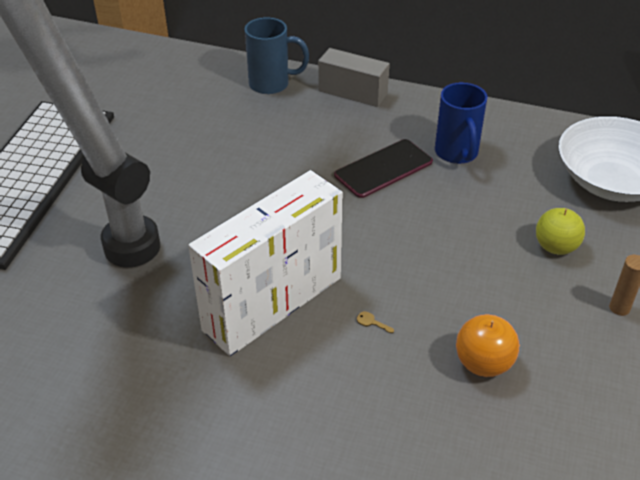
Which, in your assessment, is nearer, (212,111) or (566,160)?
(566,160)

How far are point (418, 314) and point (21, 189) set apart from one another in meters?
0.61

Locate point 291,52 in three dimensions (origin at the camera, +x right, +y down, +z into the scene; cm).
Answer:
(-9.8, -64.3, 289.6)

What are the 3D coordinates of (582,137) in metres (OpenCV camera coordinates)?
(0.404, -0.158, 1.301)

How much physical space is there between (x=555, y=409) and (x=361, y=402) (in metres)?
0.23

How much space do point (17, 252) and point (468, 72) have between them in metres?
1.96

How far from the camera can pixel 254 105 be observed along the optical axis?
141.7cm

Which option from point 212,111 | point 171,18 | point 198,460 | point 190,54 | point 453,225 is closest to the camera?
point 198,460

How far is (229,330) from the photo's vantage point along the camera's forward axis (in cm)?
100.8

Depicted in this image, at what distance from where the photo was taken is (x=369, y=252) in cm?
116.8

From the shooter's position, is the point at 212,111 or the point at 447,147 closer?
the point at 447,147

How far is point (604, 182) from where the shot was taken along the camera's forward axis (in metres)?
1.27

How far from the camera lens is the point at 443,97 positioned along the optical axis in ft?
4.19

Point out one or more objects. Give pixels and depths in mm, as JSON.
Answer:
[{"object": "keyboard", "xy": [34, 175], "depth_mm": 1267}, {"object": "box", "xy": [267, 261], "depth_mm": 989}]

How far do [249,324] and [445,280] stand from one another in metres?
0.28

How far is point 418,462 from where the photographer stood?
0.93 meters

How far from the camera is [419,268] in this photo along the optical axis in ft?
3.76

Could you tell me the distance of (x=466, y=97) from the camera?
129.7 cm
